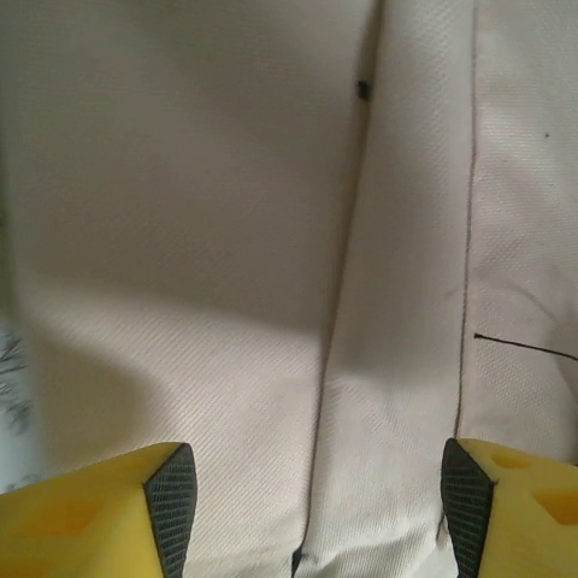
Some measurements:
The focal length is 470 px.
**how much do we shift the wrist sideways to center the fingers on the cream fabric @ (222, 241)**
left by 2.1 centimetres

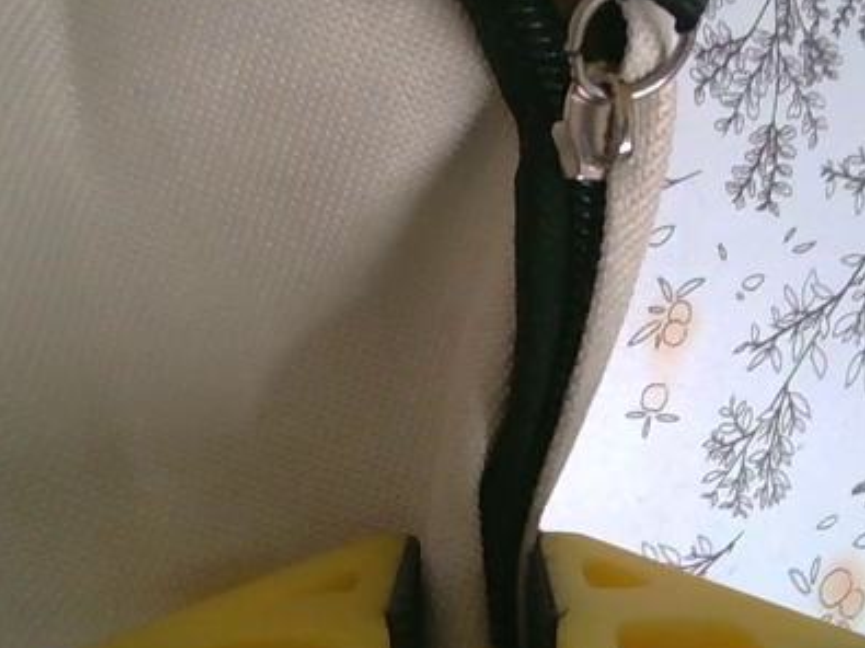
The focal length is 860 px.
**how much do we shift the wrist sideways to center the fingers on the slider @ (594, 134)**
right by 1.1 centimetres

